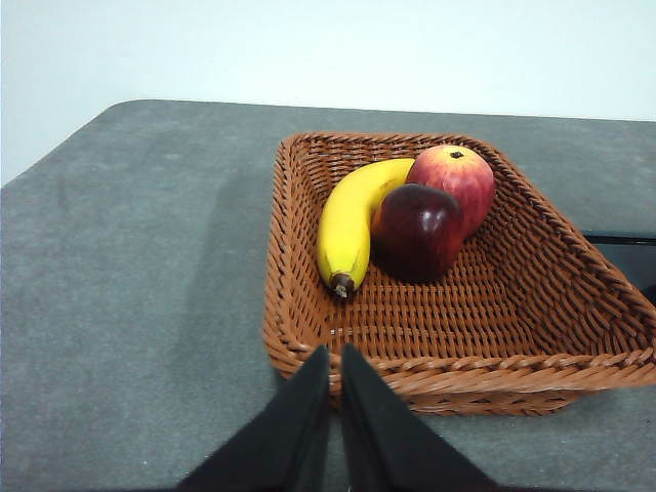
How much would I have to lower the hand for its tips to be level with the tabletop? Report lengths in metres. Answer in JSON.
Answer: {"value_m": 0.115}
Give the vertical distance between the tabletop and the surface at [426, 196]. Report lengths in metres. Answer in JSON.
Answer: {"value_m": 0.071}
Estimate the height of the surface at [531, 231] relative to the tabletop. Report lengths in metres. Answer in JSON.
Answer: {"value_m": 0.048}
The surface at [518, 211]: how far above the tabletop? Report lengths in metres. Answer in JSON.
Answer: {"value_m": 0.050}
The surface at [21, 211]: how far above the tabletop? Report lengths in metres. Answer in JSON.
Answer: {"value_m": 0.000}
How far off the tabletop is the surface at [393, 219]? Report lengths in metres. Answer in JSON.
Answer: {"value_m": 0.057}
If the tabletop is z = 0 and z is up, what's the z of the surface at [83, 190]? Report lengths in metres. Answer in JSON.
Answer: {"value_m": 0.000}
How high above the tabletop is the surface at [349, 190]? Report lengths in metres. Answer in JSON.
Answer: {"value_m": 0.050}
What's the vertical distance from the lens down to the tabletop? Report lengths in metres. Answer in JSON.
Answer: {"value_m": 0.206}
